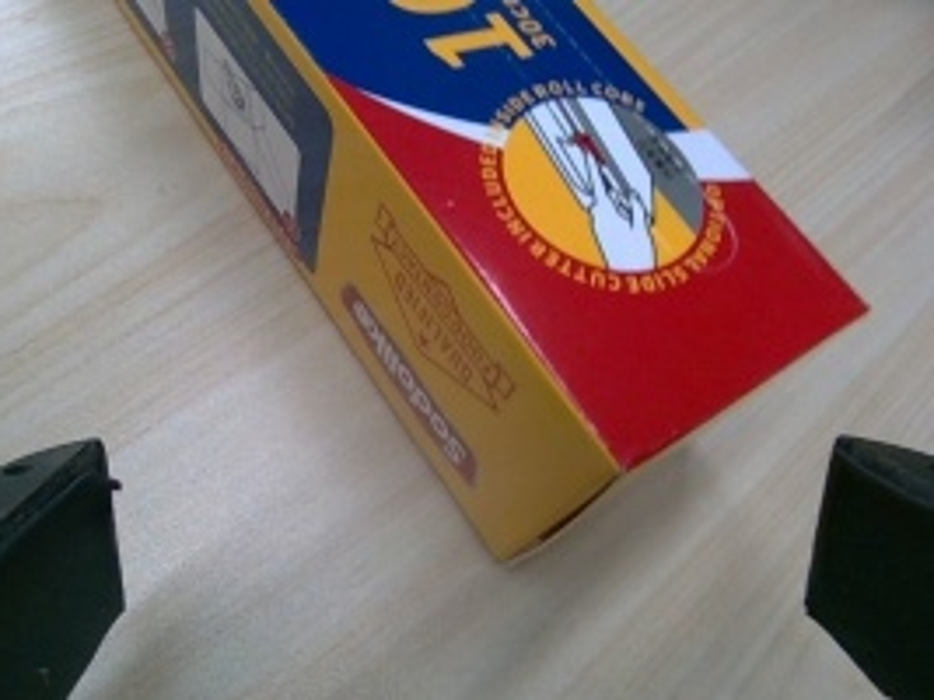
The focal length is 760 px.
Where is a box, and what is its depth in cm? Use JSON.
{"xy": [571, 285], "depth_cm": 10.2}
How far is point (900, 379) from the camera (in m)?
0.18
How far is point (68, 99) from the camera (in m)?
0.16
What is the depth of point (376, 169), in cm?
10.7
